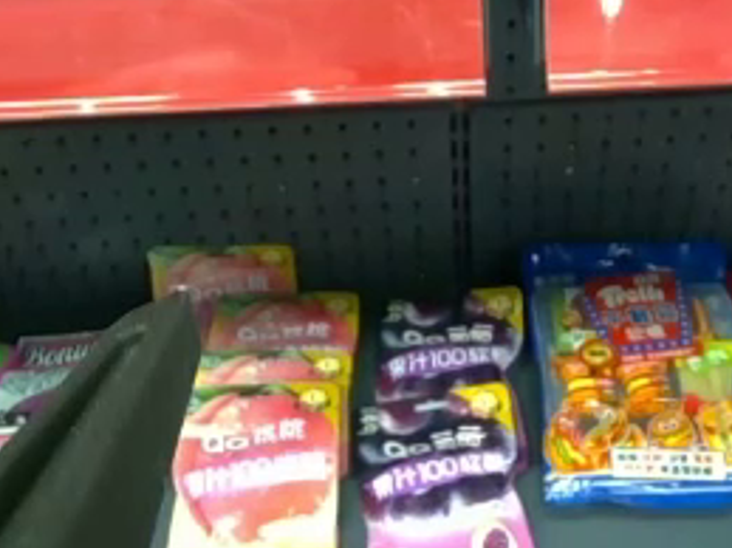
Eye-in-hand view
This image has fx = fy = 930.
Can you tell how far the spot at (213, 193) is from the camera? Roughly is fine. Tell me briefly.
=> 758 millimetres from the camera.
Can you tell how far the spot at (221, 55) is from the camera? Roughly is fine. Tell me briefly.
=> 296 millimetres from the camera.
Can you tell how far the spot at (705, 230) is from the camera? Roughly is fine. Tell me briefly.
=> 753 millimetres from the camera.
Can you tell how far the spot at (173, 199) is from the camera? Roughly is fine. Tell me briefly.
=> 764 millimetres from the camera.
Can you tell how far the spot at (688, 120) is from the camera? Roughly is fine. Tell me briefly.
=> 695 millimetres from the camera.
Can you tell how far the spot at (128, 46) is from the camera? Roughly is fine. Tell me briefly.
=> 299 millimetres from the camera.
Estimate the distance between the camera and the spot at (258, 331). Roughly is fine. Tell me briefly.
=> Around 735 millimetres.
How far is the spot at (705, 230) from the spot at (688, 120)? Roughly is fine. Tell me briefly.
=> Roughly 106 millimetres.
